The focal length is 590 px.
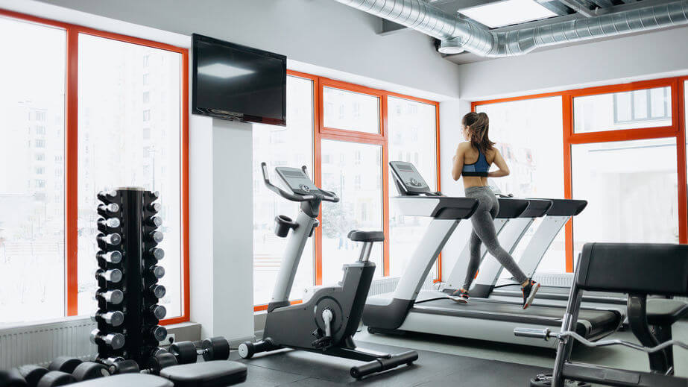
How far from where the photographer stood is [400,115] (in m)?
7.82

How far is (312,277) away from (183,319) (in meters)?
1.61

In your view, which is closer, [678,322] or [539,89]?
[678,322]

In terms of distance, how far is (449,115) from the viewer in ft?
27.2

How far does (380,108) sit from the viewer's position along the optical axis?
7367 mm

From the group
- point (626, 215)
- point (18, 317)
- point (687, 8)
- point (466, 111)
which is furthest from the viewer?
point (466, 111)

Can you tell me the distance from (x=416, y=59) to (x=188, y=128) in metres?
3.37

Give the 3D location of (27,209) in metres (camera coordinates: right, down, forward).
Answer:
(-2.30, 0.11, 4.29)

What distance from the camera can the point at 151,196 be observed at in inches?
165

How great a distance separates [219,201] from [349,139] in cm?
225

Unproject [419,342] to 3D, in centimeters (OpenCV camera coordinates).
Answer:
(67, 132, 522)

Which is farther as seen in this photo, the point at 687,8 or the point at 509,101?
the point at 509,101

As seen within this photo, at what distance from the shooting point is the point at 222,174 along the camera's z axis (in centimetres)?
506

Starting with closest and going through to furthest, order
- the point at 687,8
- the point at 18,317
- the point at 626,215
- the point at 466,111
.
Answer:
the point at 18,317, the point at 687,8, the point at 626,215, the point at 466,111

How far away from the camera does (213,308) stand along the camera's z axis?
4.96m

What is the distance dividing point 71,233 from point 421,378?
2796mm

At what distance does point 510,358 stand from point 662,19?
3.44 metres

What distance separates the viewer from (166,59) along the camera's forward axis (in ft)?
17.0

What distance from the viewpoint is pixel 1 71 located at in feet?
13.8

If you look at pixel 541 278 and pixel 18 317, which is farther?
pixel 541 278

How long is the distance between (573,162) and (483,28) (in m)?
2.32

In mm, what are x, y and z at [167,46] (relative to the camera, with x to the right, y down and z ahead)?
(-1532, -1273, 5121)

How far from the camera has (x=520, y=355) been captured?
4.64m
